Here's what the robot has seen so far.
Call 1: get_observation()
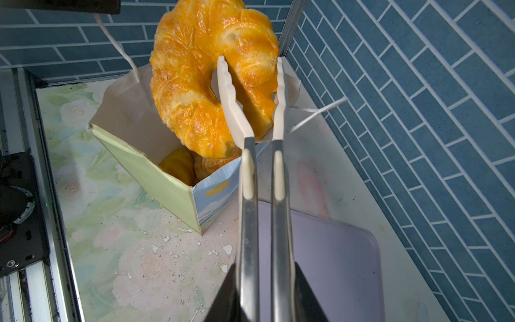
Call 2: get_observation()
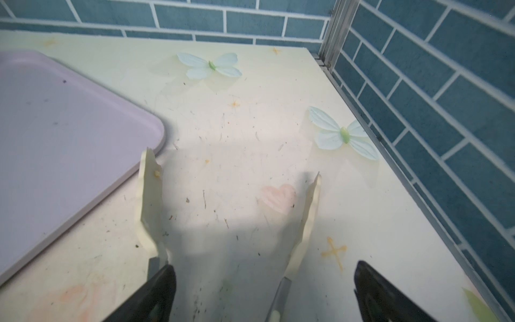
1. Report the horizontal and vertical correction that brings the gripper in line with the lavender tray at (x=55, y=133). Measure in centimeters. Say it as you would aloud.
Twenty-one centimetres left, three centimetres up.
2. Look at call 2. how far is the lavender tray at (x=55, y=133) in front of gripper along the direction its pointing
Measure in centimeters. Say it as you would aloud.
Twelve centimetres.
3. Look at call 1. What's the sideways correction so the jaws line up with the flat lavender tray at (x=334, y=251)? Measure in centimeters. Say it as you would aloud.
Nineteen centimetres right.
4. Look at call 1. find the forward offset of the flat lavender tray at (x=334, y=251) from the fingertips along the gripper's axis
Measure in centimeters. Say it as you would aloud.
Twenty-six centimetres.
